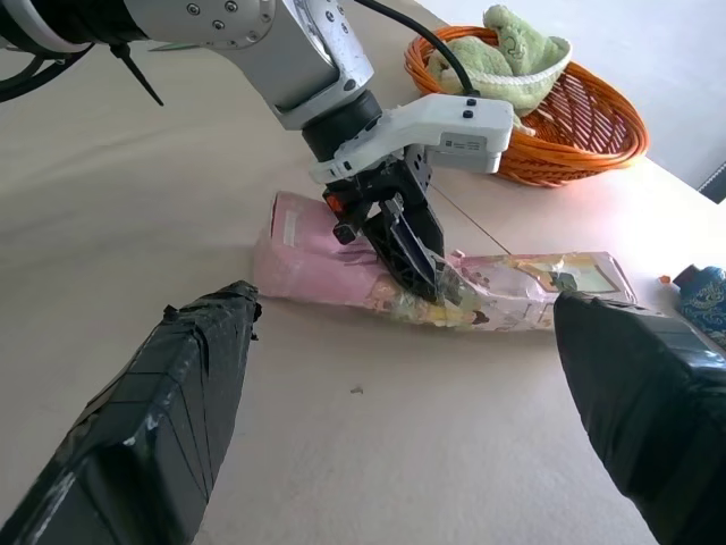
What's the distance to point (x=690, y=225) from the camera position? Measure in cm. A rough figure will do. approximately 52 centimetres
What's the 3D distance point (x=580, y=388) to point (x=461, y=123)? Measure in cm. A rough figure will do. approximately 17 centimetres
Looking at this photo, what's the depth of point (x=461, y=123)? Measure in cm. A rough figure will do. approximately 23 centimetres
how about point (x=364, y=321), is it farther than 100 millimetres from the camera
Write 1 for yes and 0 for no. 1
